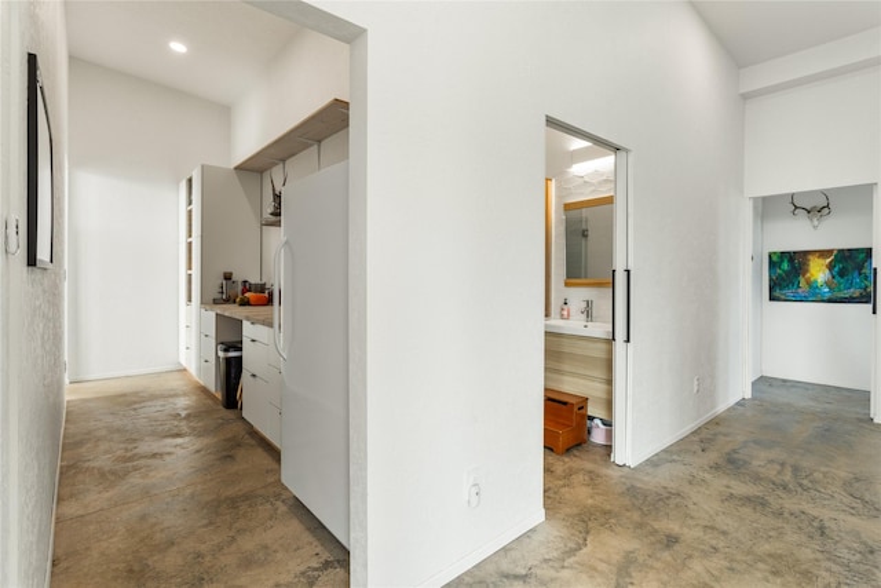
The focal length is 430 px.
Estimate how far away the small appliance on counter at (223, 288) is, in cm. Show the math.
Edge pixels: (232, 271), (218, 304)
Physical size ≈ 38.7 cm
Apparent size = sqrt((232 - 218)^2 + (304 - 271)^2) = 36 px
Depth = focal length * physical size / apparent size = 430 * 38.7 / 36 = 462.2 cm
